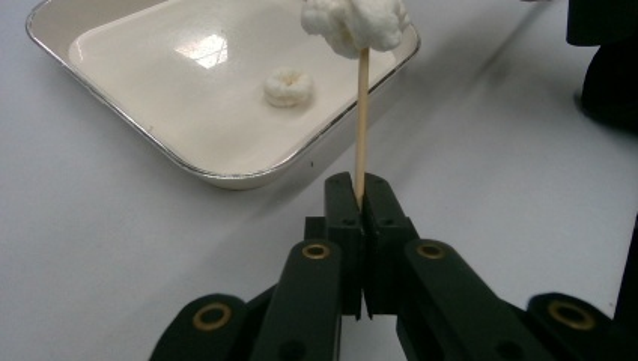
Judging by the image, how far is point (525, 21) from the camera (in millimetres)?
238

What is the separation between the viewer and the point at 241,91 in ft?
0.527

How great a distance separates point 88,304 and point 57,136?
77 mm

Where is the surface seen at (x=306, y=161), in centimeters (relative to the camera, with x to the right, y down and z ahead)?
(-0.6, -0.8, 14.4)

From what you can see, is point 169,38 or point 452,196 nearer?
point 452,196

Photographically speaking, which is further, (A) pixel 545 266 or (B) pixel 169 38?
(B) pixel 169 38

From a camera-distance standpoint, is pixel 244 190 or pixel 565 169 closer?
pixel 244 190

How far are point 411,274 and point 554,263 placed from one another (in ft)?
0.333

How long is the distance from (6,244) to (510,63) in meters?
0.263

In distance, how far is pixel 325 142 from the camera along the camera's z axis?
5.95 inches

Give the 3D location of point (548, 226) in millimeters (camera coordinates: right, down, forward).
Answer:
(98, 20, 139)

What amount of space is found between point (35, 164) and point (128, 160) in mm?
34

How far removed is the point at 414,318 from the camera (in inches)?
2.57

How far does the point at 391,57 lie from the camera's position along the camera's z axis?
7.45 inches

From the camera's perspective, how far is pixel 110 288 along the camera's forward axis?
106 mm

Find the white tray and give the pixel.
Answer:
[187, 161]

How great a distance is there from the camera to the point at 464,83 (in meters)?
0.188

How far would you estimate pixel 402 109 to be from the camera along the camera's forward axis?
170 mm

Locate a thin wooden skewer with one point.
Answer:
[361,119]
